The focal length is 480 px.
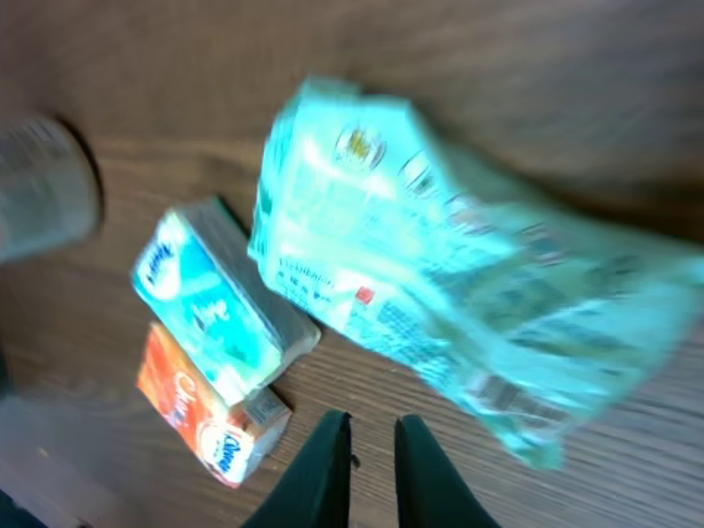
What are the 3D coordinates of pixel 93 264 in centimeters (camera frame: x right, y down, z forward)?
(-15.1, 0.0, 28.6)

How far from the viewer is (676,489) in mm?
135

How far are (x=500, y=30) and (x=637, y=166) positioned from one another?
1.95 inches

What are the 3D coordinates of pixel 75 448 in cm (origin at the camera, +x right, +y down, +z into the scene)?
(-23.3, 15.5, 41.2)

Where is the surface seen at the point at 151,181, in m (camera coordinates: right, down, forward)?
(-0.093, -0.039, 0.227)

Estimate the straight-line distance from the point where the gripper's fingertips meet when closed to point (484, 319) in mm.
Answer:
46

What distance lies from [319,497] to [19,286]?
0.383 metres

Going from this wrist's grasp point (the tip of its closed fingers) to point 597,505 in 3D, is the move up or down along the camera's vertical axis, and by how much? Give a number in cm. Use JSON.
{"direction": "down", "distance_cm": 4.5}

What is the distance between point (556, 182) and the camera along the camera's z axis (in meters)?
0.126

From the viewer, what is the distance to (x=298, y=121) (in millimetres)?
136

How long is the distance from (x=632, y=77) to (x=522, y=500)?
0.468 ft

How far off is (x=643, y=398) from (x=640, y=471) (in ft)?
0.086

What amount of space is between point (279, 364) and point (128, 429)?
21.6 cm

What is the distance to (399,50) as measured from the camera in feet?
0.456

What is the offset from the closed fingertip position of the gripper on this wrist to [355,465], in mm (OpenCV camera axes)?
(-3, 56, 118)

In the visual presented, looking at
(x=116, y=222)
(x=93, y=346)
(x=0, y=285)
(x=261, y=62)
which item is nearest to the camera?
(x=261, y=62)

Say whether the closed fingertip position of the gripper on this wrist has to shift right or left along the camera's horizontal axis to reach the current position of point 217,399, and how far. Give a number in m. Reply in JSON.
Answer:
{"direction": "left", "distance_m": 0.063}

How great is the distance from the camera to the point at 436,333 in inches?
5.28

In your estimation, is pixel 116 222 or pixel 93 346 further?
pixel 93 346

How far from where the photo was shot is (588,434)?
0.145m

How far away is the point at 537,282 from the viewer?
0.114m

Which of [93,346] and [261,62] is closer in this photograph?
[261,62]

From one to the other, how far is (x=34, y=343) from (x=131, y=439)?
118 mm

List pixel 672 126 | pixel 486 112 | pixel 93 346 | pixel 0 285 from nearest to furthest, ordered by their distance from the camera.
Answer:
pixel 672 126, pixel 486 112, pixel 93 346, pixel 0 285

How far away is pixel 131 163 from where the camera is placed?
0.762 feet

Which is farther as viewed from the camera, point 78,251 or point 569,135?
point 78,251

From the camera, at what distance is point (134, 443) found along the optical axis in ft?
1.121
